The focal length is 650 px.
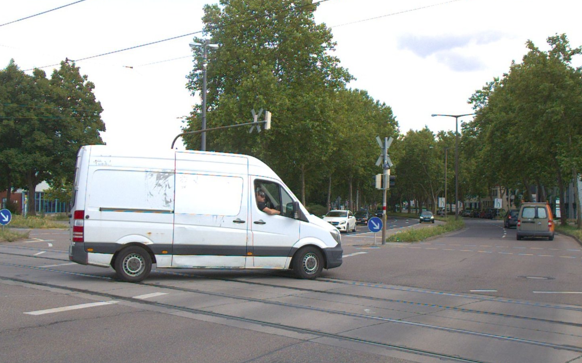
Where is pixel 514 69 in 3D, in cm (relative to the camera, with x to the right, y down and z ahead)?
(1553, -743, 4526)

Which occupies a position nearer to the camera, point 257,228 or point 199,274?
point 257,228

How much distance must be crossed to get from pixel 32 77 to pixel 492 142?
4390 cm

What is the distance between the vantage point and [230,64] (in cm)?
4731

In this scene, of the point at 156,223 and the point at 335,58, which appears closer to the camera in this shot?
the point at 156,223

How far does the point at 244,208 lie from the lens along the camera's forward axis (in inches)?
521

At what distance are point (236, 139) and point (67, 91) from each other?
18321 mm

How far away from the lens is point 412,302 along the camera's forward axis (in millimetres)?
10594

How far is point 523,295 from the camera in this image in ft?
38.0

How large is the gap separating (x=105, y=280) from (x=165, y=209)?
5.84ft

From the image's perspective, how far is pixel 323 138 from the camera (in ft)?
165

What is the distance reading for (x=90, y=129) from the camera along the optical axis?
5400 cm

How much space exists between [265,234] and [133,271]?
2.75 m

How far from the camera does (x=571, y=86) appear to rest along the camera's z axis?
138 ft

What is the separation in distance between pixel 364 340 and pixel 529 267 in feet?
35.5

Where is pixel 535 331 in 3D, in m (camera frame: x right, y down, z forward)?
(3.08, 1.81, 8.16)

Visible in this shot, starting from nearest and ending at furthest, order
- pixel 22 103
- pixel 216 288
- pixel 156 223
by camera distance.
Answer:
1. pixel 216 288
2. pixel 156 223
3. pixel 22 103

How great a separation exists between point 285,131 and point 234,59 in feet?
20.9

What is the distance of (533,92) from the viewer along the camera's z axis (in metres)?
44.5

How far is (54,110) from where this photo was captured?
51524 mm

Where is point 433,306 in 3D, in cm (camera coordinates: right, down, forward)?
(222, 187, 1009)

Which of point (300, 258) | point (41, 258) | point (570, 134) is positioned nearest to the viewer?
point (300, 258)

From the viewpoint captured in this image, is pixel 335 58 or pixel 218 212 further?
pixel 335 58
